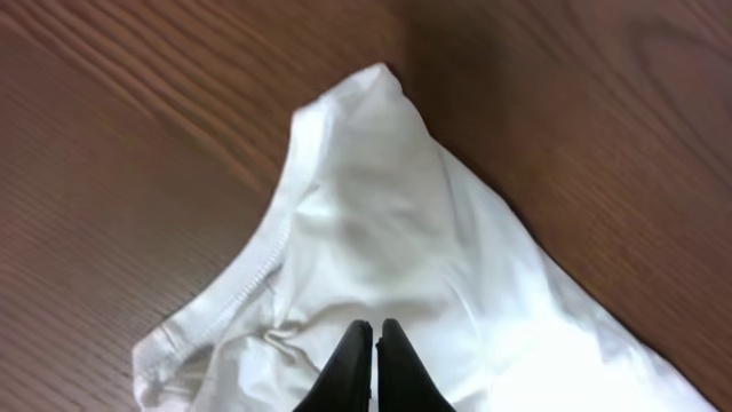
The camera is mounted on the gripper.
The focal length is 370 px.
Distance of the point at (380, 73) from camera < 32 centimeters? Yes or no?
yes
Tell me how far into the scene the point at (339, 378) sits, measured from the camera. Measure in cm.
I'd say 6.4 centimeters.
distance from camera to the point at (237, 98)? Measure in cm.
The camera is 22.3 centimeters from the point at (237, 98).
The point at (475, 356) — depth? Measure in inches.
Around 9.1 inches.
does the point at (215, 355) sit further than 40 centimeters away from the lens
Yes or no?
no
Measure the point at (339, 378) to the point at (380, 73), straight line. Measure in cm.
The distance is about 20.4 centimeters.
